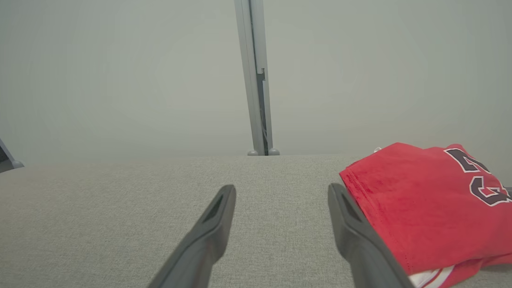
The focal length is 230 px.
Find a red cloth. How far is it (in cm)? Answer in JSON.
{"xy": [447, 220], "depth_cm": 24.1}
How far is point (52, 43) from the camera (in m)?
0.678
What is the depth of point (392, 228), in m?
0.242
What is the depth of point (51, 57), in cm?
69.9
